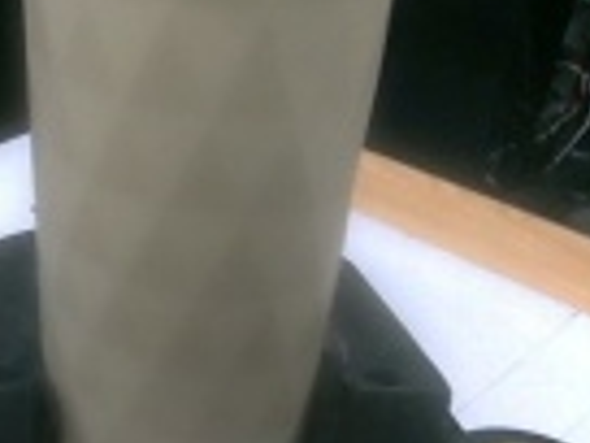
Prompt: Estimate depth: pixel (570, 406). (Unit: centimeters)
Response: Maybe 35.6 centimeters.

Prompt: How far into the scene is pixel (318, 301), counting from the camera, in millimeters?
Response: 75 millimeters, roughly.

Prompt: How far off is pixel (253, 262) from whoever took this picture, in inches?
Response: 2.7 inches from the camera.

